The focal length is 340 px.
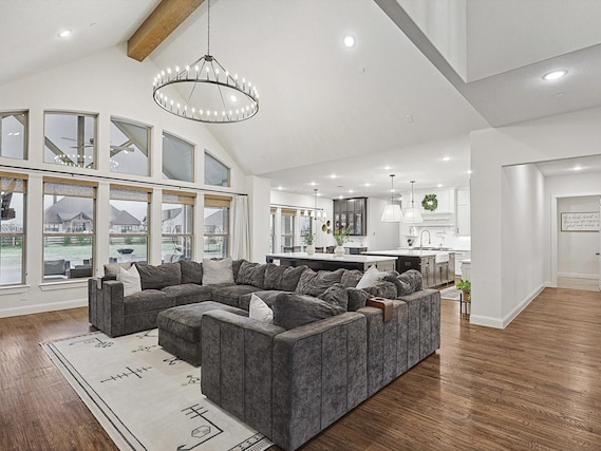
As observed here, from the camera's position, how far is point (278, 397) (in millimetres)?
2087

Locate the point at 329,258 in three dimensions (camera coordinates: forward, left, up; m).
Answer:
(6.84, -0.57, -0.66)

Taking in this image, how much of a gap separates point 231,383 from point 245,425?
0.29 meters

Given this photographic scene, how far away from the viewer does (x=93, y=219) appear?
623 cm

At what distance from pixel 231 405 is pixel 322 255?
5.08 metres

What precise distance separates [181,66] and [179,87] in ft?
2.38

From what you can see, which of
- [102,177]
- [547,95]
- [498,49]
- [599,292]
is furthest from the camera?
[599,292]

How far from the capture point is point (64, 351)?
12.3 feet

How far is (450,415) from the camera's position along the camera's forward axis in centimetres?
255

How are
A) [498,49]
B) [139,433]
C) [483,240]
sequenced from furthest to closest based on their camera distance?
[483,240] → [498,49] → [139,433]

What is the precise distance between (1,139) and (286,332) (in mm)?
5877

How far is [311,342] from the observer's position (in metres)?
2.14

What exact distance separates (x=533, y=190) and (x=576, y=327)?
304 cm

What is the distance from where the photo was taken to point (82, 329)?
182 inches

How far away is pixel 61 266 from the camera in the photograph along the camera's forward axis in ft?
19.4

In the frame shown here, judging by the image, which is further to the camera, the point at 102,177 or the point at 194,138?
the point at 194,138

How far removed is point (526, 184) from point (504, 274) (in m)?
2.27

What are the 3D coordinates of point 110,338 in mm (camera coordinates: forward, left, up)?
(4174, 2367, -1406)

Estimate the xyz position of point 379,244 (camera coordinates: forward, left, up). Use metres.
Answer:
(12.16, -2.81, -0.68)

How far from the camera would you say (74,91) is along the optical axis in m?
5.87

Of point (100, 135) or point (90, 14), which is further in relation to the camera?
point (100, 135)

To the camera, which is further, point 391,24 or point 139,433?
point 391,24

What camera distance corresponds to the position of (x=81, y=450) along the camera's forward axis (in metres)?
2.10
